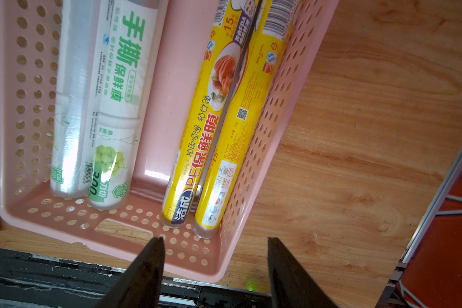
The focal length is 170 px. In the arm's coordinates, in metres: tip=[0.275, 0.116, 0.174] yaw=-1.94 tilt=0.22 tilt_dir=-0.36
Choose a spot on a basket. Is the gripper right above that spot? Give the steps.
Basket: pixel (25, 107)
Going straight down, the gripper lands at: (221, 169)
Gap right in the picture: about -0.200 m
Gap up in the picture: about 0.070 m
Picture right, in the arm's axes = (cos(yaw), sin(yaw)) = (cos(-1.94), sin(-1.94)) = (-0.361, -0.933)
Picture up, in the arm's axes = (-sin(yaw), cos(yaw)) = (0.933, -0.361)
Move = gap right * picture right + gap up * picture up = -0.200 * (-0.361, -0.933) + 0.070 * (0.933, -0.361) = (0.138, 0.161) m
New position = tip + move = (0.275, 0.116) + (0.138, 0.161) = (0.413, 0.277) m
Distance to move = sqrt(0.138^2 + 0.161^2) = 0.212 m
Lined up (within 0.02 m)? 0.212 >= 0.02, so no
